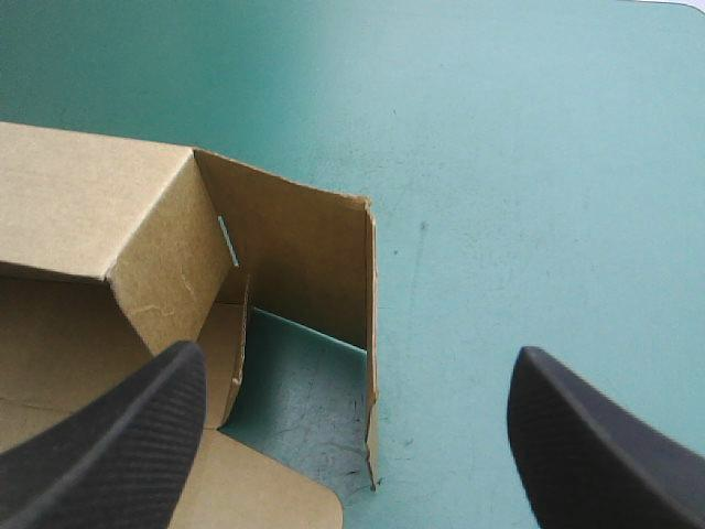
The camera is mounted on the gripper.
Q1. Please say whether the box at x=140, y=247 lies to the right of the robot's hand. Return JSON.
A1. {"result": false}

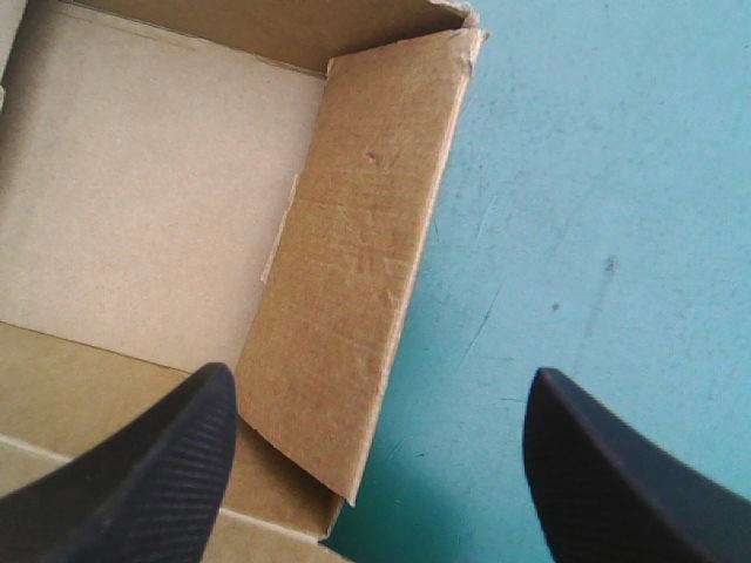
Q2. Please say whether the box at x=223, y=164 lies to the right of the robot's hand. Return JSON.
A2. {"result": false}

